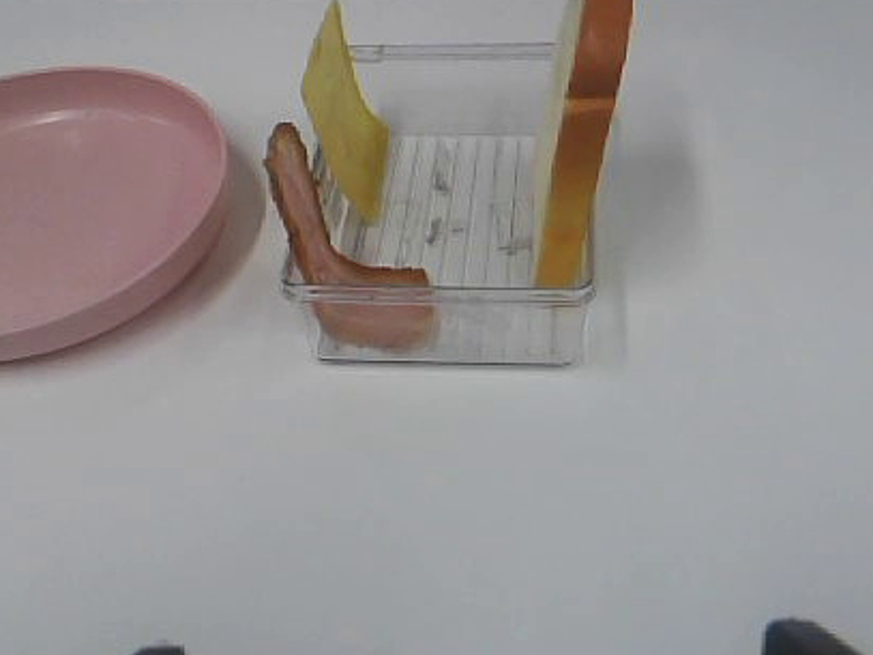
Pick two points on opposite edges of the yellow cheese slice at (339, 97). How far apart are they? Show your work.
Physical size ≈ 9.0 cm
Edges: (316, 37), (381, 208)
Apparent size = √((381 − 316)² + (208 − 37)²) = 183 px
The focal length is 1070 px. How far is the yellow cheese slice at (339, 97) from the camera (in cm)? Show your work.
Depth = focal length × physical size ÷ apparent size = 1070 × 9.0 ÷ 183 = 52.6 cm
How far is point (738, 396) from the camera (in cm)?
45.7
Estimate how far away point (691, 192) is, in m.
0.545
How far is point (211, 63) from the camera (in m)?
0.645
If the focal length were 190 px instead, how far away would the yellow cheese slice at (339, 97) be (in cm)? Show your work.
Depth = focal length × physical size ÷ apparent size = 190 × 9.0 ÷ 183 = 9.3 cm
